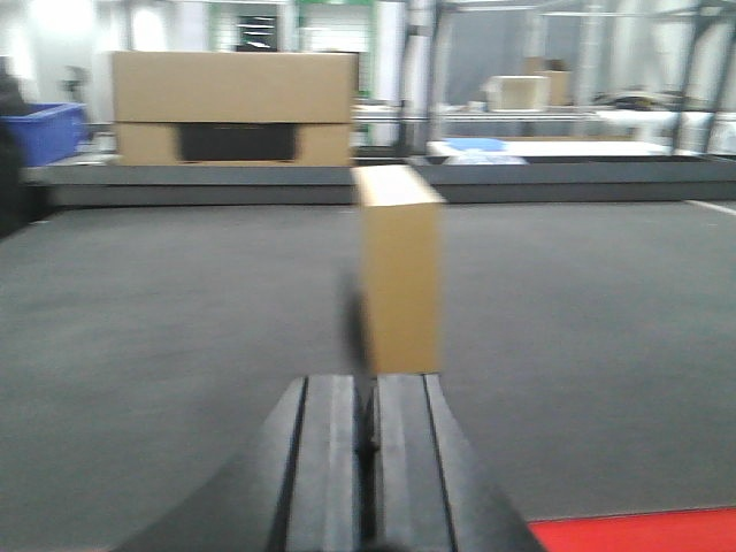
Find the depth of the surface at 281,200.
109.6 centimeters

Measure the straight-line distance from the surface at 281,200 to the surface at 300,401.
101.3 centimeters

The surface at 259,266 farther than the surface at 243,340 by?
21.2 centimeters

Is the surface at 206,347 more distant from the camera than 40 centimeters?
Yes

